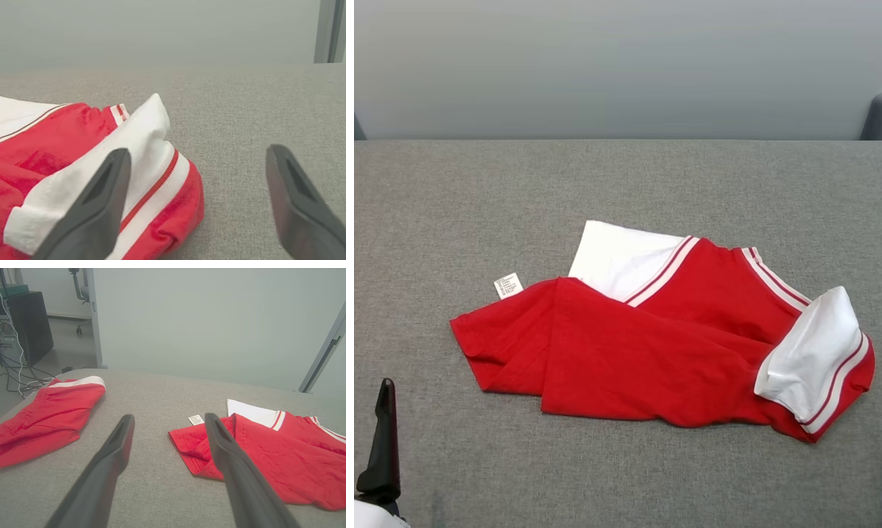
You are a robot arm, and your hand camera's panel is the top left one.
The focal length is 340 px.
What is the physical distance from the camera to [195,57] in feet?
2.624

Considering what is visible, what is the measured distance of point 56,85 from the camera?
45.7 centimetres

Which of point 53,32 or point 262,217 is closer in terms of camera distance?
point 262,217

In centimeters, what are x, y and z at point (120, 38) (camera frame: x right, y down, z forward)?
(-12.6, -21.9, 81.5)

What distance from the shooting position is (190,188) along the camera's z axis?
20.7 centimetres

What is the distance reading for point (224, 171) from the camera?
0.886 feet

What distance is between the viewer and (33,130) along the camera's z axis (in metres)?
0.335

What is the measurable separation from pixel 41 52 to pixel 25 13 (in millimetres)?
97

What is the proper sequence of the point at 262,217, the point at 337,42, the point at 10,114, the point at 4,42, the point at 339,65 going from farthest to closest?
the point at 4,42 > the point at 337,42 > the point at 339,65 > the point at 10,114 > the point at 262,217

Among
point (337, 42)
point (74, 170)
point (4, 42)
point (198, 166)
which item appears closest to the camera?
point (74, 170)

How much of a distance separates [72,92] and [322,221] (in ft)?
1.287

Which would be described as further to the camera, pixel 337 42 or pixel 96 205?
pixel 337 42

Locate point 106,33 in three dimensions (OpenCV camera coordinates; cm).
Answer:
(-16.0, -22.9, 81.6)

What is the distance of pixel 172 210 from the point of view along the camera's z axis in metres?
0.201

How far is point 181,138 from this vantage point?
31.3cm

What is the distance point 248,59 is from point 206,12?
144mm

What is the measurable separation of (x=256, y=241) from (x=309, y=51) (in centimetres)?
64.3

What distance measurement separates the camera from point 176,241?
0.190 meters

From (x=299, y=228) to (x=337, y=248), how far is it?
1.0 cm

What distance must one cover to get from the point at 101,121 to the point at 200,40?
0.507m

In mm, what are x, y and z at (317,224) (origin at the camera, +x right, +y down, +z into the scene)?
(33, 22, 76)

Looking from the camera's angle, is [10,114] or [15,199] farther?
[10,114]

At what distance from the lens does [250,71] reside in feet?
1.498
